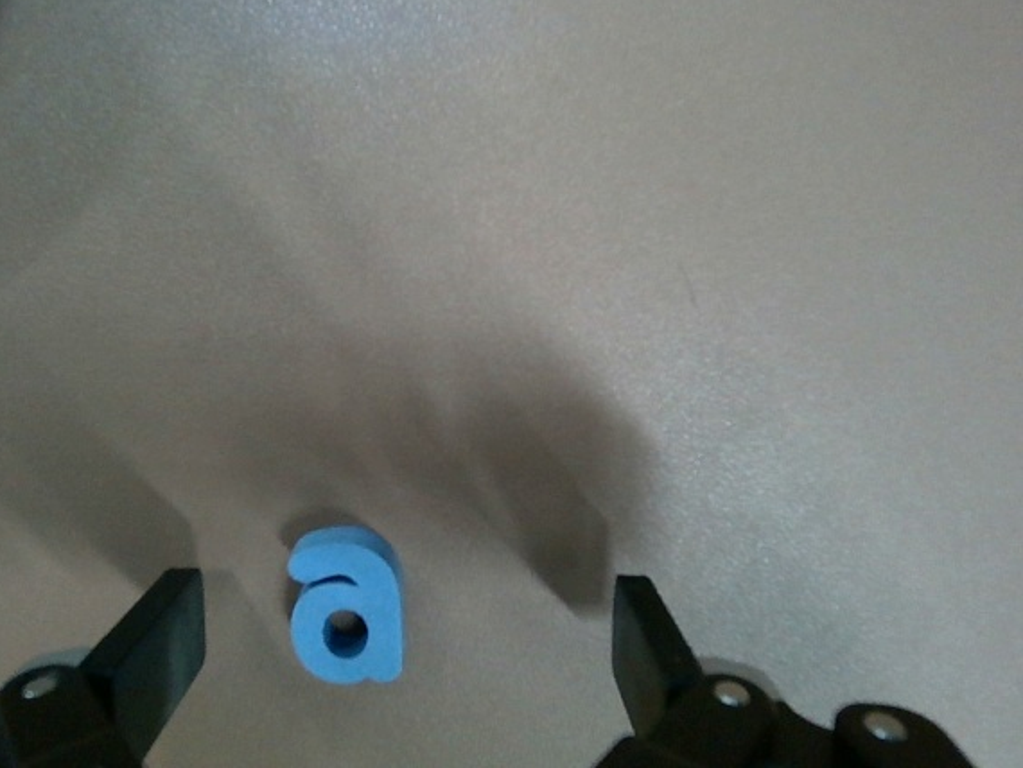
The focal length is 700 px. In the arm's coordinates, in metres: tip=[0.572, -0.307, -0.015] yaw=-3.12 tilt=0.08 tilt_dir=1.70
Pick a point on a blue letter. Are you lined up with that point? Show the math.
Blue letter: at (347, 625)
Going straight down, the gripper lands at: (410, 607)
Gap right in the image: about -0.014 m
Gap up in the image: about 0.001 m
Image right, in the arm's axes = (cos(yaw), sin(yaw)) = (cos(-3.12), sin(-3.12)) = (-1.000, -0.022)
Image up, in the arm's axes = (-sin(yaw), cos(yaw)) = (0.022, -1.000)
Move = gap right * image right + gap up * image up = -0.014 * (-1.000, -0.022) + 0.001 * (0.022, -1.000) = (0.014, -0.001) m
New position = tip + move = (0.572, -0.307) + (0.014, -0.001) = (0.586, -0.308) m
Distance to move = sqrt(0.014^2 + (-0.001)^2) = 0.014 m
Lined up (within 0.02 m)? 0.014 < 0.02, so yes
